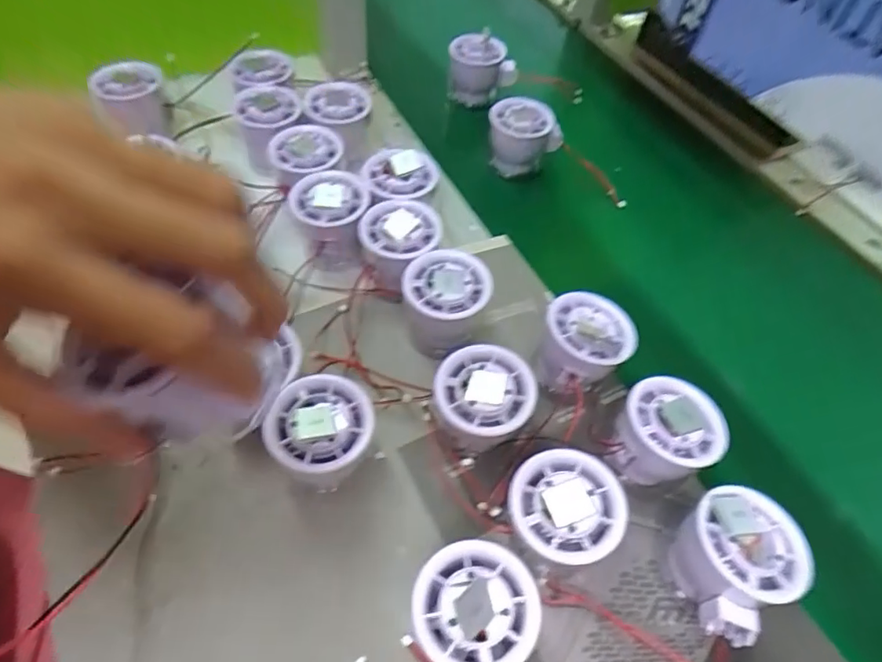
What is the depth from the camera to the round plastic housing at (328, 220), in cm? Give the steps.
Edge pixels: (331, 170), (331, 270)
Actual size across the line of sight ≈ 7.8 cm
Size in pixels = 270 - 170 = 100 px
Focal length ≈ 550 px
Distance from the camera = focal length × actual size / size in pixels = 550 × 7.8 / 100 = 42.9 cm
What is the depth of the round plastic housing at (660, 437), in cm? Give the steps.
Edge pixels: (613, 438), (730, 438)
Actual size across the line of sight ≈ 7.3 cm
Size in pixels = 730 - 613 = 117 px
Distance from the camera = focal length × actual size / size in pixels = 550 × 7.3 / 117 = 34.3 cm
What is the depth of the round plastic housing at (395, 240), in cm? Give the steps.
Edge pixels: (397, 199), (397, 293)
Actual size across the line of sight ≈ 7.0 cm
Size in pixels = 293 - 199 = 94 px
Distance from the camera = focal length × actual size / size in pixels = 550 × 7.0 / 94 = 41.0 cm
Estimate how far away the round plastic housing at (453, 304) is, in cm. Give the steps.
Edge pixels: (441, 248), (441, 357)
Actual size across the line of sight ≈ 7.7 cm
Size in pixels = 357 - 248 = 109 px
Distance from the camera = focal length × actual size / size in pixels = 550 × 7.7 / 109 = 38.9 cm
